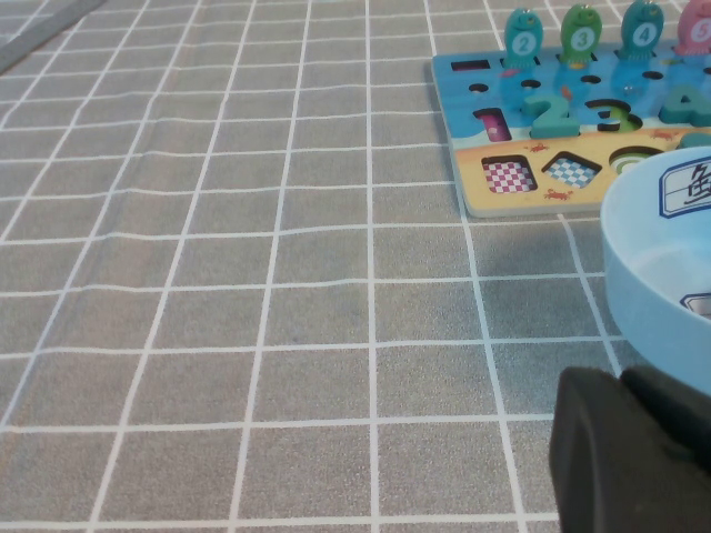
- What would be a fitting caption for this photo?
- A colourful number puzzle board and a light blue bowl sit on a grid-patterned surface.
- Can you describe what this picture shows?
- A light blue bowl and a children's puzzle board with numbered, fish-like pieces sit at the right of a grey surface with white grid lines, with a dark gripper part visible at the lower right.
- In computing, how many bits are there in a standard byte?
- A standard byte has eight bits.
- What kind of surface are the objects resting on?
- They are resting on a greyish surface marked with a grid of white lines.
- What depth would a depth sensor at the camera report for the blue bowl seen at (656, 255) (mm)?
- 318 millimetres
